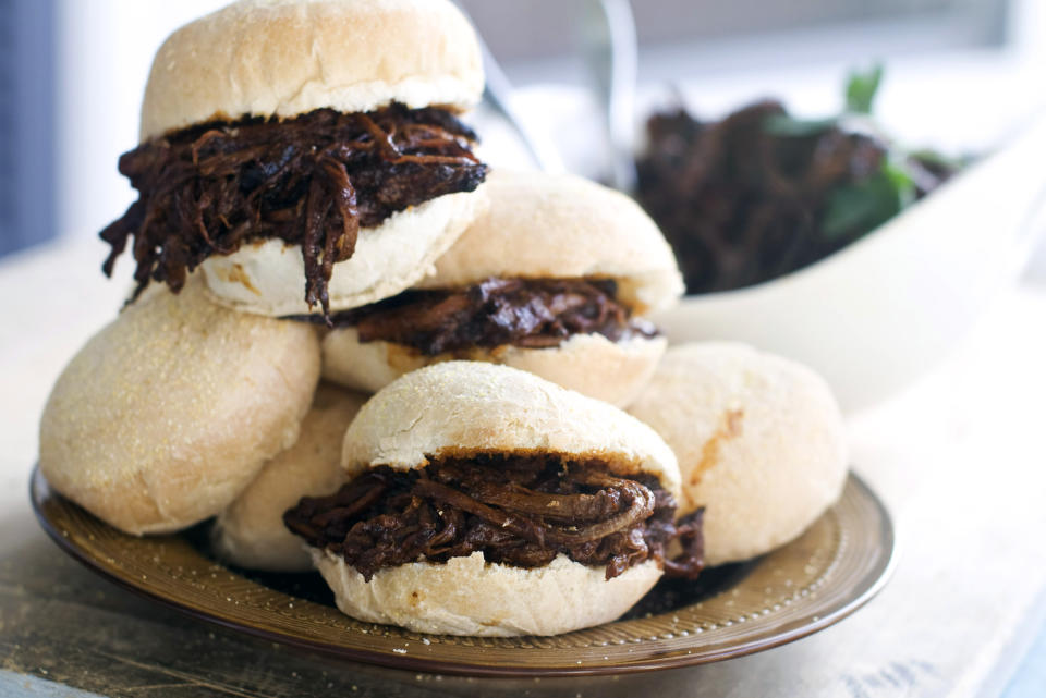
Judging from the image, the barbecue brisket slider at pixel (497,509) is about 9.7cm long.
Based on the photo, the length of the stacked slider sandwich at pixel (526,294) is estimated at 9.9cm.
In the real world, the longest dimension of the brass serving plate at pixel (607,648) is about 20.0cm.
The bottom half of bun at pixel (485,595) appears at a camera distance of 34.7cm.
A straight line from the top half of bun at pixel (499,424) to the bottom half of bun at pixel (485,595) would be 4.0cm long.
